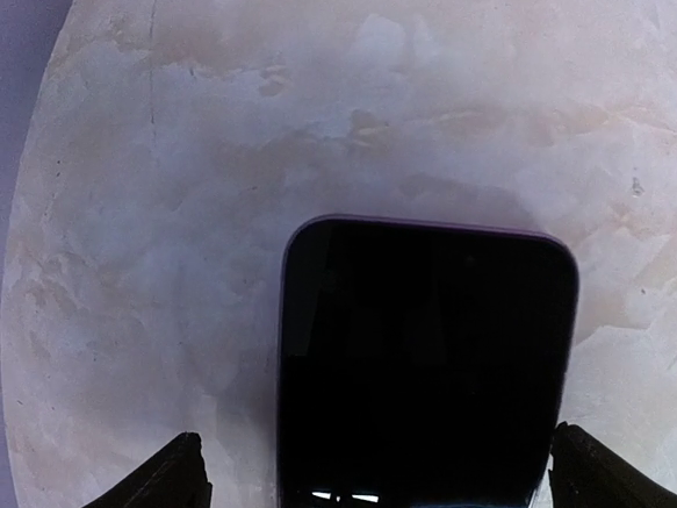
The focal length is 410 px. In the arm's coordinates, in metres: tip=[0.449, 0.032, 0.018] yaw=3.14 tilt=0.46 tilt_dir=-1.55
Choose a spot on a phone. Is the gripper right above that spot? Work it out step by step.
Phone: at (426, 334)
Where the gripper would land: (377, 456)
Error right in the image ≈ 0.012 m
Error up in the image ≈ 0.032 m
Image right, in the arm's axes = (cos(yaw), sin(yaw)) = (cos(3.14), sin(3.14)) = (-1.000, 0.002)
Image up, in the arm's axes = (-sin(yaw), cos(yaw)) = (-0.002, -1.000)
Move = error right × image right + error up × image up = 0.012 × (-1.000, 0.002) + 0.032 × (-0.002, -1.000) = (-0.012, -0.032) m
New position = tip + move = (0.449, 0.032) + (-0.012, -0.032) = (0.437, 0.000) m
Distance to move = √((-0.012)² + (-0.032)²) = 0.034 m
Lined up (within 0.02 m)? 0.034 ≥ 0.02, so no
